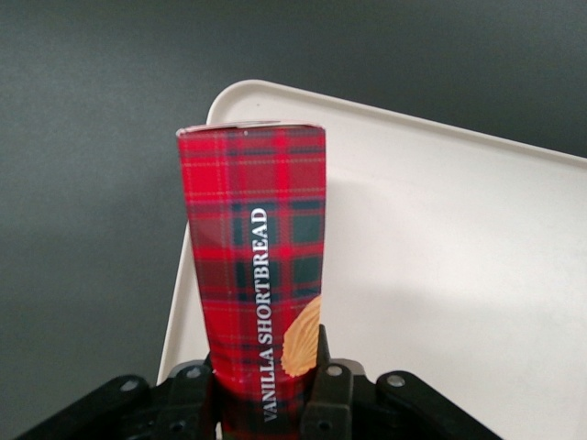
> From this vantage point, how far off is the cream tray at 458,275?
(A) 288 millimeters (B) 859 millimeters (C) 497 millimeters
(A) 288 millimeters
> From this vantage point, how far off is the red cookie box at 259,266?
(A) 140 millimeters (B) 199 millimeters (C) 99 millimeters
(C) 99 millimeters
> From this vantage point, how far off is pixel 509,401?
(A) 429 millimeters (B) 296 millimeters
(B) 296 millimeters
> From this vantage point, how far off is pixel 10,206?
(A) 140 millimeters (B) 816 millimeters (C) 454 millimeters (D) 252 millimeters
(D) 252 millimeters
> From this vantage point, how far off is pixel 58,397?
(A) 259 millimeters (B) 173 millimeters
(A) 259 millimeters
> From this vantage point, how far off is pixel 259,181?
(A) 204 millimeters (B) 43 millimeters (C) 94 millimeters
(C) 94 millimeters
